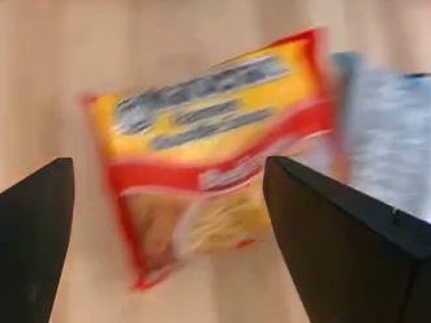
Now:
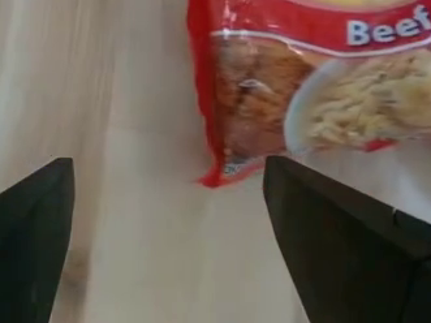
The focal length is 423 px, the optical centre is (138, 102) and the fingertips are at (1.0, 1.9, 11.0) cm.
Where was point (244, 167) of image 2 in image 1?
[161, 273]
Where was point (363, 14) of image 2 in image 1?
[211, 167]
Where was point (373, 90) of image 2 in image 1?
[227, 213]
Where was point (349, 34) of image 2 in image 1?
[205, 181]
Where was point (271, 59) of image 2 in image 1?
[160, 204]
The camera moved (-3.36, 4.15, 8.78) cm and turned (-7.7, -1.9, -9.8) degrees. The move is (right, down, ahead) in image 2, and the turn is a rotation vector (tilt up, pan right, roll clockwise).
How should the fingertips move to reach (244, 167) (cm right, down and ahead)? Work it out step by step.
In image 1: (161, 273)
Lens distortion: small
Without the rotation = (161, 273) rotated by (7.7, 1.9, 9.8) degrees = (150, 213)
Shift in x = 150 - 244 = -94 px
Pixels from centre = 150 - 138 = 12 px
Depth = (focal length * move right - pixels from centre * move ahead) / shift = (423 * (-3.36) - 12 * 8.78) / (-94) = (-1421.28 - 105.36) / (-94) = -1526.64 / (-94) = 16.2 cm
Right of the camera = (x - centre x) * depth / focal length = (244 - 138) * 16.2 / 423 = 4.1 cm
Down from the camera = (y - centre y) * depth / focal length = (167 - 102) * 16.2 / 423 = 2.5 cm
From the fingertips = (right, down, depth) - fingertips = (4.1, 2.5, 16.2) - (1.0, 1.9, 11.0) = (3.1, 0.6, 5.2) cm
Between the fingers? no
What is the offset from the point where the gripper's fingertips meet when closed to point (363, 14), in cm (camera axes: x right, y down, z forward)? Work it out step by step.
In image 1: (211, 167)
Lens distortion: small
Without the rotation = (211, 167) rotated by (7.7, 1.9, 9.8) degrees = (217, 123)
Shift in x = 217 - 363 = -146 px
Pixels from centre = 217 - 138 = 79 px
Depth = (focal length * move right - pixels from centre * move ahead) / shift = (423 * (-3.36) - 79 * 8.78) / (-146) = (-1421.28 - 693.62) / (-146) = -2114.9 / (-146) = 14.5 cm
Right of the camera = (x - centre x) * depth / focal length = (363 - 138) * 14.5 / 423 = 7.7 cm
Down from the camera = (y - centre y) * depth / focal length = (14 - 102) * 14.5 / 423 = -3.0 cm
From the fingertips = (right, down, depth) - fingertips = (7.7, -3.0, 14.5) - (1.0, 1.9, 11.0) = (6.7, -4.9, 3.5) cm
Between the fingers? no
